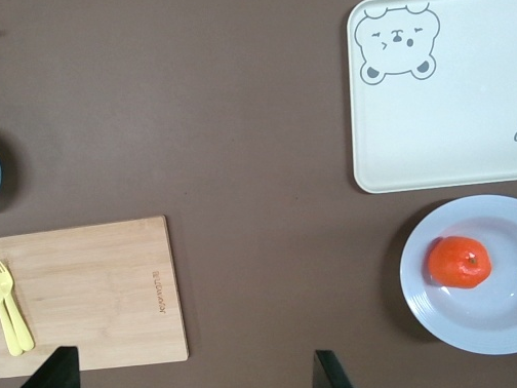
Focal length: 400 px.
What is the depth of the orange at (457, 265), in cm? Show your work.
Physical size ~ 7.4 cm
Edge pixels: (457, 236), (457, 287)
Apparent size = 287 - 236 = 51 px
Distance = focal length * physical size / apparent size = 400 * 7.4 / 51 = 58.0 cm
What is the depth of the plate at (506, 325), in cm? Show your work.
Physical size ~ 24.1 cm
Edge pixels: (473, 196), (473, 352)
Apparent size = 352 - 196 = 156 px
Distance = focal length * physical size / apparent size = 400 * 24.1 / 156 = 61.8 cm
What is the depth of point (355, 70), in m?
0.56
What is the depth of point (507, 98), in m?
0.56
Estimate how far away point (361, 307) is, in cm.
62.7
